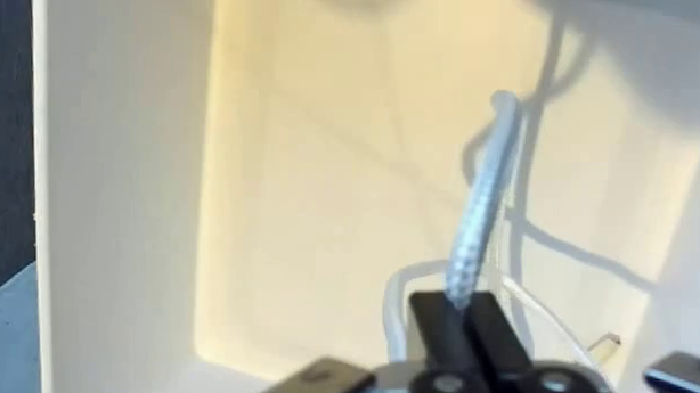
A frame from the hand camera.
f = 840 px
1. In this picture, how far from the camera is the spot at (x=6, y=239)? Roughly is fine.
58 in
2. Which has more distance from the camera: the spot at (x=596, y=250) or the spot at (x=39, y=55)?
The spot at (x=596, y=250)
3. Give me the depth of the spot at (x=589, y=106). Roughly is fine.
17 in
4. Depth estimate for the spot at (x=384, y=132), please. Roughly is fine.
18 in
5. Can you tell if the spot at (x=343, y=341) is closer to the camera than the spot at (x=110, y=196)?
No
